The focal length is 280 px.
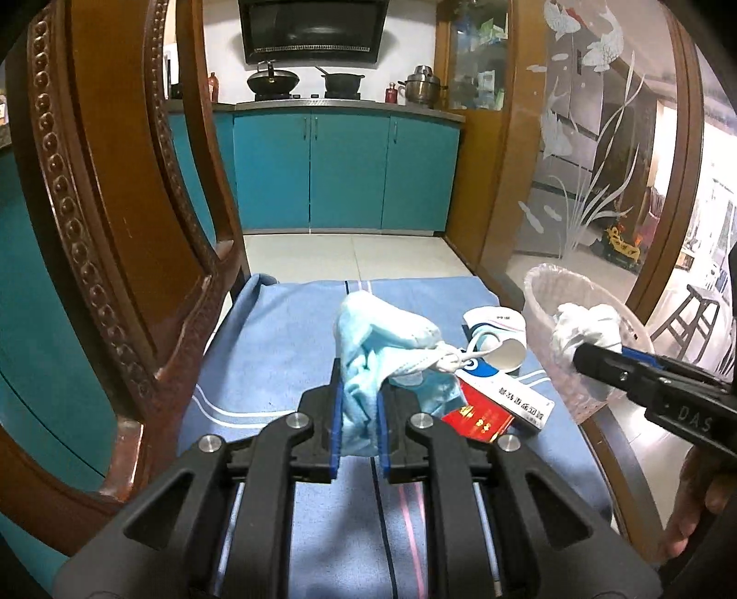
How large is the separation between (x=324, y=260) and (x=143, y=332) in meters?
1.254

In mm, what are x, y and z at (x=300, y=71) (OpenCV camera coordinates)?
(-356, -1421, 1341)

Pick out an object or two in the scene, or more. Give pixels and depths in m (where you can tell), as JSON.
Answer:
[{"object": "white box", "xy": [502, 392], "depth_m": 0.254}, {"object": "pink basket", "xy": [548, 318], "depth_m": 0.309}, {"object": "glass door", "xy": [599, 152]}, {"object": "light blue face mask", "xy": [383, 337], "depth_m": 0.108}]

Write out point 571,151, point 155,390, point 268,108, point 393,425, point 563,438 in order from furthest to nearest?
point 268,108 > point 571,151 > point 563,438 > point 155,390 > point 393,425

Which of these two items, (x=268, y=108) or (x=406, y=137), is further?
(x=406, y=137)

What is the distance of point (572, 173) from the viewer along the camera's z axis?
0.662 meters

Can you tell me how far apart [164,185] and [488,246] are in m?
1.343

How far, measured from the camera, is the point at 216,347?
0.278 m

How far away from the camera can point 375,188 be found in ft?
4.939

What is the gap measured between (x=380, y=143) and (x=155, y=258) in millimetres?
1445

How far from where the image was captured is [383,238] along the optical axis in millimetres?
1635

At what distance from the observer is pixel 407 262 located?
1.431 meters

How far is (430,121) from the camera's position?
1.297 m

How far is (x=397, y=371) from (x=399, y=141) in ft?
5.057

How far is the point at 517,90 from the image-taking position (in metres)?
0.823

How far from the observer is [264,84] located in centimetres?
118.7

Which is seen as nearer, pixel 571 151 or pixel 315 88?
pixel 571 151

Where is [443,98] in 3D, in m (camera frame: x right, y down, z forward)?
(0.603, -1.385, 1.556)
